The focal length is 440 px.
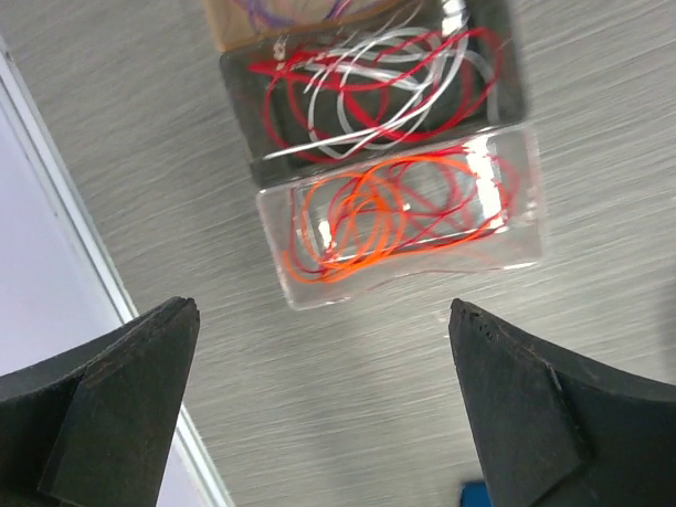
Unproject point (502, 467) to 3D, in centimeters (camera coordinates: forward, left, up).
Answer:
(10.6, -4.0, -5.3)

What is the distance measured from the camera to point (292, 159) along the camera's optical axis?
313 millimetres

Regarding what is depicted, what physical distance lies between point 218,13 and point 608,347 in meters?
0.38

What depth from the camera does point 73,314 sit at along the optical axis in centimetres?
40.0

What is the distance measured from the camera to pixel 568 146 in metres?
0.29

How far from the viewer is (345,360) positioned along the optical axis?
1.182ft

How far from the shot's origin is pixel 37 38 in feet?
1.09

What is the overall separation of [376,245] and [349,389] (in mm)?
127

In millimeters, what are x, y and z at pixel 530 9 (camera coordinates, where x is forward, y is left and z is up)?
(277, -124, 157)

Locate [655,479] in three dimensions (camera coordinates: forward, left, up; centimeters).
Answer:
(6.1, -4.4, -3.2)

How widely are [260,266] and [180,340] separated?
8.68 inches

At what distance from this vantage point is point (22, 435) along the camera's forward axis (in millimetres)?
63

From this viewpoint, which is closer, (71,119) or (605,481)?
(605,481)

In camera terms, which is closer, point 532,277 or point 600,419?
point 600,419

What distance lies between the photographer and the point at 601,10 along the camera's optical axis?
0.891 ft

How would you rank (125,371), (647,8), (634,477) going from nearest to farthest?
(634,477), (125,371), (647,8)

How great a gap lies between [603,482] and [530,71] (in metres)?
0.28

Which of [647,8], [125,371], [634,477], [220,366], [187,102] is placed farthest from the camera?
[220,366]

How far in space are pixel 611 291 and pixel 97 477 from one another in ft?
1.10

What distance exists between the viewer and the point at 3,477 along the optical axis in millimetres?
61

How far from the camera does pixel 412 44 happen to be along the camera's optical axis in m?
0.29

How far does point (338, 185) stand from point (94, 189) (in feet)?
0.68

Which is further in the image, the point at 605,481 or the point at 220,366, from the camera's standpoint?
the point at 220,366
